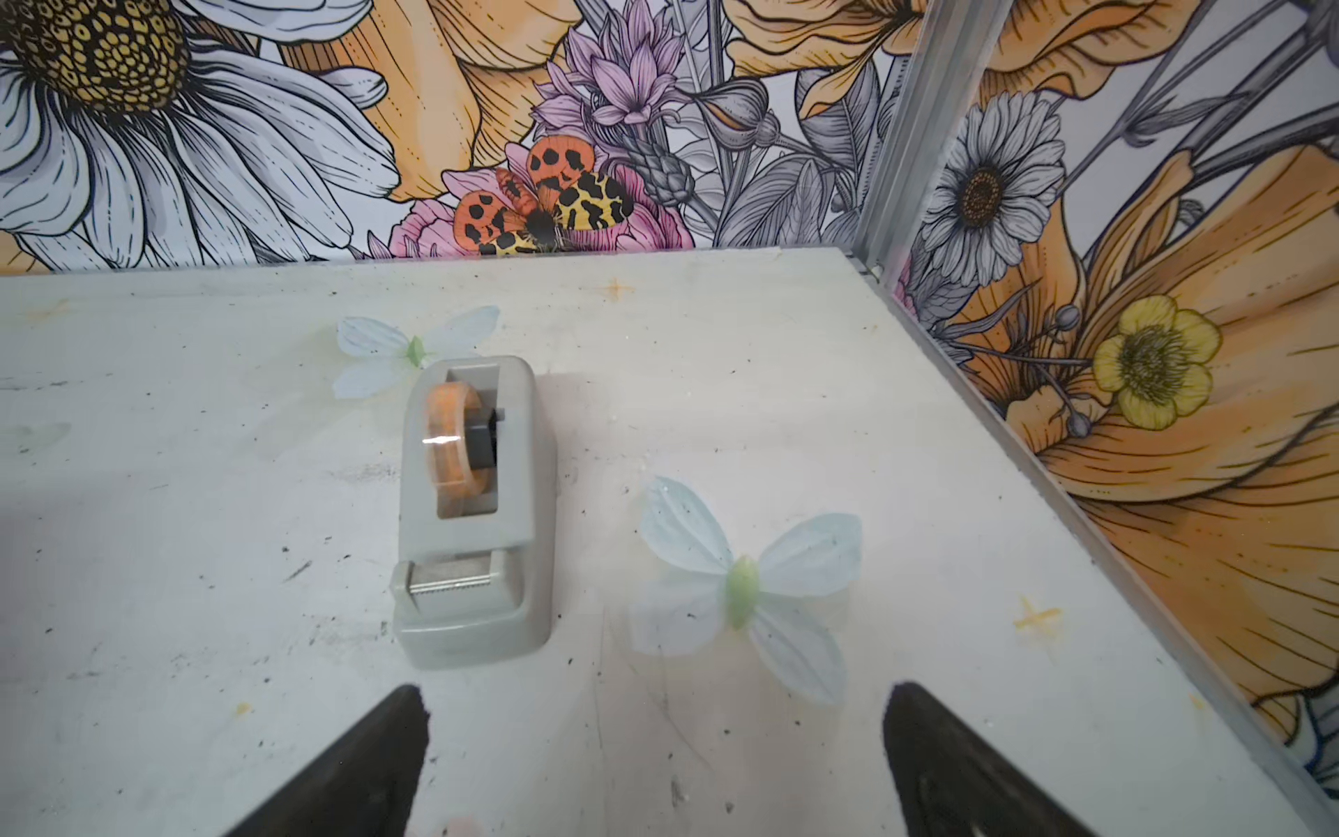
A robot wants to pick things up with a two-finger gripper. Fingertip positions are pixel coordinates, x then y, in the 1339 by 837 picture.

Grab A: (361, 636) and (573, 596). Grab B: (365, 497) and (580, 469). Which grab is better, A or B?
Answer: B

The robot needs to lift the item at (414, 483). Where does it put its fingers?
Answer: [[378, 496], [568, 478]]

